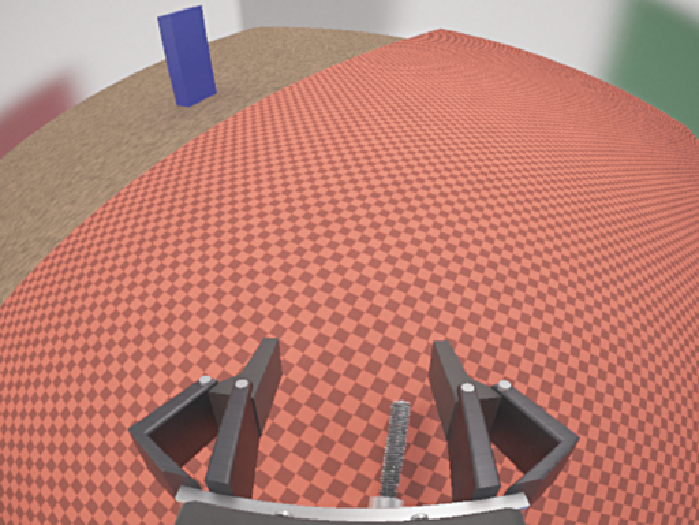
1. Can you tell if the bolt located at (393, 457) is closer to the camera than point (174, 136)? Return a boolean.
True
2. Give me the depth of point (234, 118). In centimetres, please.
37.0 centimetres.
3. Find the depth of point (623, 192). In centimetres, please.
29.4 centimetres.
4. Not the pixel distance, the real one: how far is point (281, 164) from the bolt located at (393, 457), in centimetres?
25.7 centimetres.
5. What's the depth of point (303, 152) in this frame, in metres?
0.310 metres.
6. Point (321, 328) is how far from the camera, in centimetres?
18.6 centimetres.
